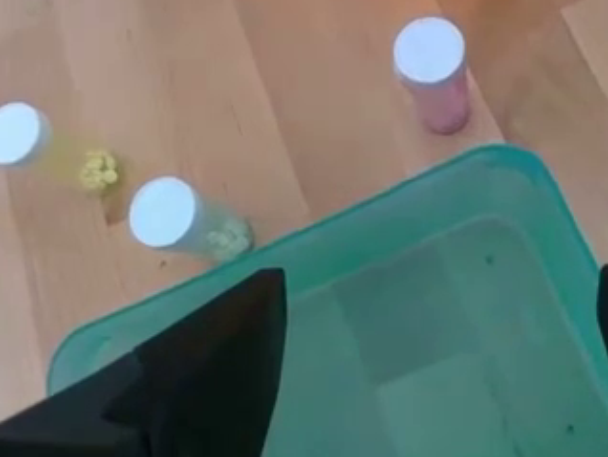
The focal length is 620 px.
- In top-left-origin pixel coordinates, is the y of the small pink bottle at (x=431, y=44) minus the y of the white-topped bottle at (x=180, y=220) negative or positive?
- negative
- If the small pink bottle at (x=431, y=44) is towed to the right on screen, is it being pulled toward the white-topped bottle at (x=180, y=220)?
- no
- In the camera's view, should the gripper head left or right to get from the white-topped bottle at (x=180, y=220) to the small pink bottle at (x=431, y=44)?
- right
